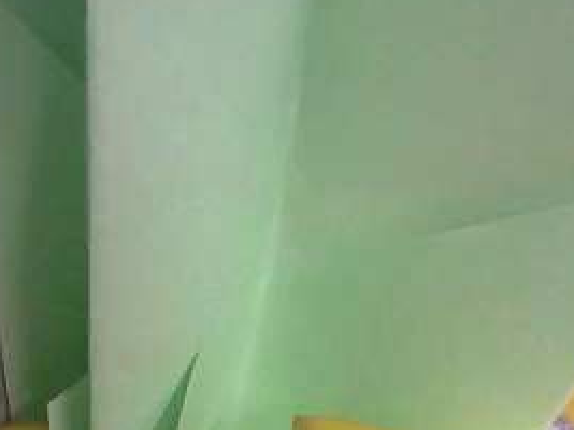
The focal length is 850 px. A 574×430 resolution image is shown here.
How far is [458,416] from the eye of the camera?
0.101 meters

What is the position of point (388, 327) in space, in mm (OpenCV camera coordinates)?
(11, 13, 102)

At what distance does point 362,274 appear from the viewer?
102 mm

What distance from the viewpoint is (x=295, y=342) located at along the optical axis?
0.349 ft

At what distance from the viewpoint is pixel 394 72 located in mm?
96

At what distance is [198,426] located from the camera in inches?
3.97

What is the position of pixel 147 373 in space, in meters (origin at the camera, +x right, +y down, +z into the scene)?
(-0.015, 0.017, 0.089)

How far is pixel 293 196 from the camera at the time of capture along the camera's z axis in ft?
0.338

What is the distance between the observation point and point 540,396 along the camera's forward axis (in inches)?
3.80

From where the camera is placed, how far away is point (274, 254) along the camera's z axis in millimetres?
105

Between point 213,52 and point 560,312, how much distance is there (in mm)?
45

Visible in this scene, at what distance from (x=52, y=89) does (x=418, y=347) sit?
1.98 inches

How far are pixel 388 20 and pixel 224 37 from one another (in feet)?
0.065

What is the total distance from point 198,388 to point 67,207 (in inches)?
1.03
